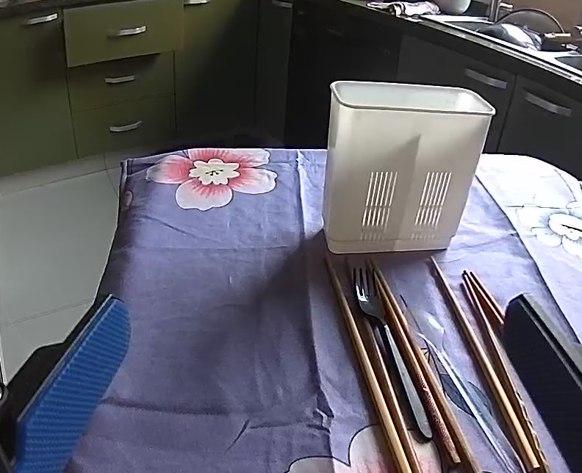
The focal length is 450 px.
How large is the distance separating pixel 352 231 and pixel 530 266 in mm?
203

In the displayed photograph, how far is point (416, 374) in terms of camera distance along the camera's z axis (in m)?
0.330

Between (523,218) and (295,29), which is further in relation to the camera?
(295,29)

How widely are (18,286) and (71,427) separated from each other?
59.46 inches

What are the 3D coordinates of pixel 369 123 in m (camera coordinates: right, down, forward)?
(0.064, -0.092, 0.356)

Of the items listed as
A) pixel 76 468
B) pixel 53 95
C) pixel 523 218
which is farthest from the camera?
pixel 53 95

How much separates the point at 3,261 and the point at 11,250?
0.210ft

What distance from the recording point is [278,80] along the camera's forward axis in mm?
1860

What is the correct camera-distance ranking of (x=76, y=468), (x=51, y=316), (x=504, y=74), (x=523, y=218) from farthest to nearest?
(x=51, y=316) > (x=504, y=74) > (x=523, y=218) > (x=76, y=468)

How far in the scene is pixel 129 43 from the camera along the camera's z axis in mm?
1526

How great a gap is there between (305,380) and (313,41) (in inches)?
58.87

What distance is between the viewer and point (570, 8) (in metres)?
1.142

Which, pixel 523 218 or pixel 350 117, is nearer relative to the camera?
pixel 350 117

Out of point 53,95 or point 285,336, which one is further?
point 53,95

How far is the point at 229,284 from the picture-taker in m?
0.405

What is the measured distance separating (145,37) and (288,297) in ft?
4.948

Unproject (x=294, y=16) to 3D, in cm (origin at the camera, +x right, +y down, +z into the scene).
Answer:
(0.6, -85.5, 162.0)

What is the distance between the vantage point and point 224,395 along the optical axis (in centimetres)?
31.3

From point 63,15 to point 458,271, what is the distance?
157.9 cm

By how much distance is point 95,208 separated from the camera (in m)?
1.686

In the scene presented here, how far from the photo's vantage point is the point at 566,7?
115.3cm

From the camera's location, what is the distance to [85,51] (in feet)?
4.755

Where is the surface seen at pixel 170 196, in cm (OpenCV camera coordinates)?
(-14.0, -4.4, 51.4)
